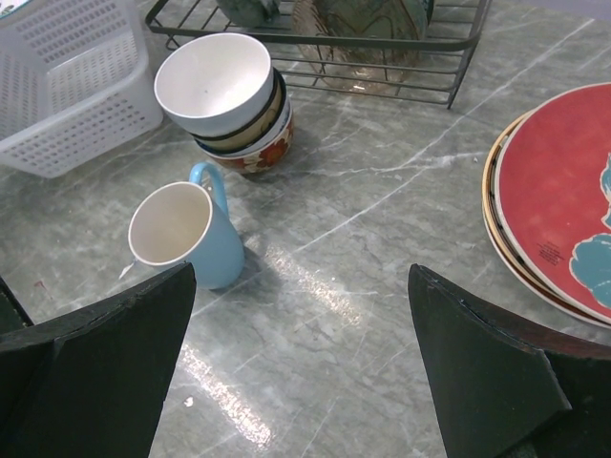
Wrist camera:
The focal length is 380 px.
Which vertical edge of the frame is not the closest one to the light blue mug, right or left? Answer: Right
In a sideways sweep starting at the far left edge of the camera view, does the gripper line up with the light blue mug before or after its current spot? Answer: Before
